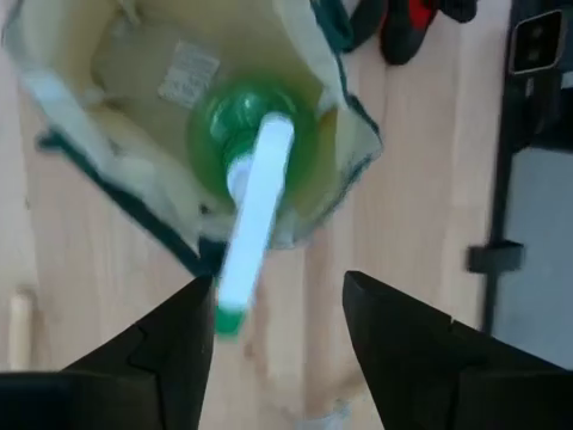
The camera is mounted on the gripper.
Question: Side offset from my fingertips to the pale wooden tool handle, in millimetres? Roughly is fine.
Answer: Left 201 millimeters

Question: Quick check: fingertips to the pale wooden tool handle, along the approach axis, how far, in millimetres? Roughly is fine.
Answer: ~189 millimeters

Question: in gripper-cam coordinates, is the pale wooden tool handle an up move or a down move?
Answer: Down

